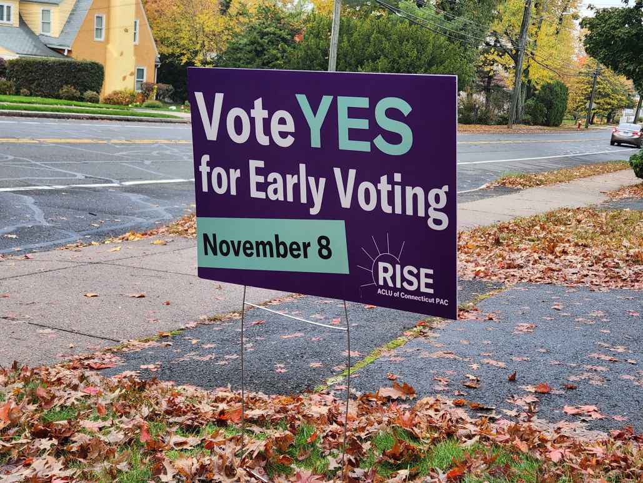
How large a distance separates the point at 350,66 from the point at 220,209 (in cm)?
4097

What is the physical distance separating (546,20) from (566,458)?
217 feet

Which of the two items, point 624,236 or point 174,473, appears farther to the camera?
point 624,236

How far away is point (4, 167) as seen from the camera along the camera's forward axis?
14.7m

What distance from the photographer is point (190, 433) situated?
423 cm

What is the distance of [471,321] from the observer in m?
6.81

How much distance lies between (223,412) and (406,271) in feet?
5.46

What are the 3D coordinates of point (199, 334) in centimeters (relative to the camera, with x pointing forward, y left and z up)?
(624, 101, -77)

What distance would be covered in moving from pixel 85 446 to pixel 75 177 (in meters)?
11.5

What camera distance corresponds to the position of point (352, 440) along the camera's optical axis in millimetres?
4094

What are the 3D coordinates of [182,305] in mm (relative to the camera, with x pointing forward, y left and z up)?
(7066, 1301, -595)

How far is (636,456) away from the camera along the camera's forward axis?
3.90 m

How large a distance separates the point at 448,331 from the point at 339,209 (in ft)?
10.6

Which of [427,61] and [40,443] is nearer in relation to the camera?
[40,443]

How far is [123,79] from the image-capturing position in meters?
48.2

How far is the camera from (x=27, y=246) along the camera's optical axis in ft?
30.9

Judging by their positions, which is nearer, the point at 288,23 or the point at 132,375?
the point at 132,375

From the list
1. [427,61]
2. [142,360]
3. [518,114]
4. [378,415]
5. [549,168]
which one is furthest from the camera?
[518,114]

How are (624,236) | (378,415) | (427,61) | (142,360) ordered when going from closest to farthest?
(378,415) < (142,360) < (624,236) < (427,61)

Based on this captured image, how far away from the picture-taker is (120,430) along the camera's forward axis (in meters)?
4.11

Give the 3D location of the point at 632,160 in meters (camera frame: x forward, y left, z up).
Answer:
(20.47, -8.45, 2.20)

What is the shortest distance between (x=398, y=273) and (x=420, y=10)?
48427 millimetres

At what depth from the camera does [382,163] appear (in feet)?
11.3
